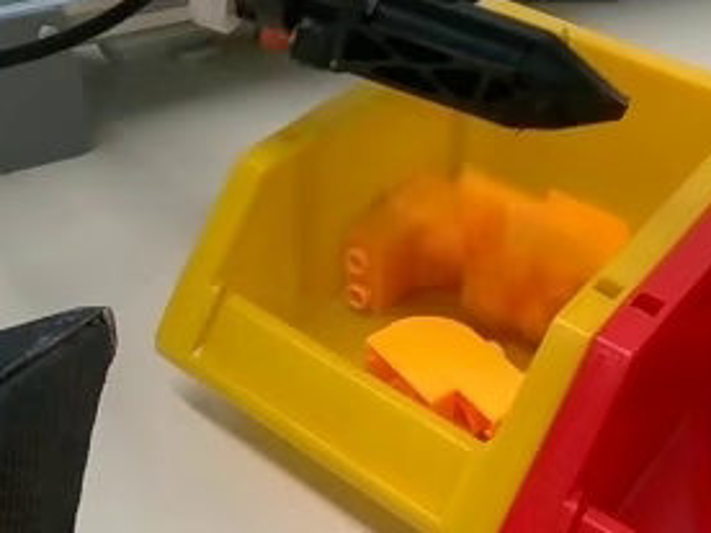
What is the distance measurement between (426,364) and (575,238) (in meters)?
0.064

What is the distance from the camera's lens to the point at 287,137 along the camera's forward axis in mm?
308

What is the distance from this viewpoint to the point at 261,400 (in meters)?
0.289

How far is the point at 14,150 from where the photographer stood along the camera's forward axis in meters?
0.419

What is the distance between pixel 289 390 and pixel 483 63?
4.12 inches

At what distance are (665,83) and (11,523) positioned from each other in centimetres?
29.9

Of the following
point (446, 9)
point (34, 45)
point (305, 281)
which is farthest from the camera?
point (34, 45)

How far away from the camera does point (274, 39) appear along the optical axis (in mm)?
292

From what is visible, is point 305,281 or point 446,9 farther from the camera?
point 305,281

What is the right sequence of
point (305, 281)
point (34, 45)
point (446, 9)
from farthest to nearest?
point (34, 45) > point (305, 281) > point (446, 9)

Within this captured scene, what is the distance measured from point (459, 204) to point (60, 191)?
0.172 m

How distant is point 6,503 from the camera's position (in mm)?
75

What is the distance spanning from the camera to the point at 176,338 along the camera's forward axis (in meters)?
0.302

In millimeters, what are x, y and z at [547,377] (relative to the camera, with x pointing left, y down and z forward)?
(-47, 27, 251)

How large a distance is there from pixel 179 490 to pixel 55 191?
0.163 meters

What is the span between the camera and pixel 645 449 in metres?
0.285

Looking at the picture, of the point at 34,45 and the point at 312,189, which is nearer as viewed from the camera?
the point at 312,189

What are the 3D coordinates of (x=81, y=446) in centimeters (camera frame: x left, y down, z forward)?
(2.5, 1.6, 9.2)

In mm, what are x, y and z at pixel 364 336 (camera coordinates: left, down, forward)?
(-3, 23, 342)

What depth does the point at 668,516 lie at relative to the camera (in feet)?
0.948

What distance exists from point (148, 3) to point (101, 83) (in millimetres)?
91

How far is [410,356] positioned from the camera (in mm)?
305
